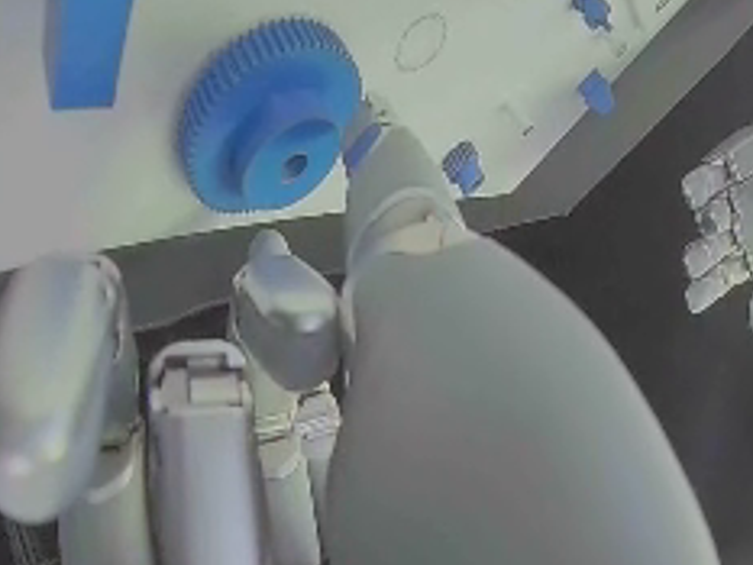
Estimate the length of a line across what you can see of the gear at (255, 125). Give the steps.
Physical size ≈ 5.8 cm
Edges: (179, 163), (356, 75)
Size in the image = √((356 - 179)² + (163 - 75)²) = 198 px
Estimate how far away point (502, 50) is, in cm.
19.3
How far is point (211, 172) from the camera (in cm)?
12.2
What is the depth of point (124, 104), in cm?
9.9
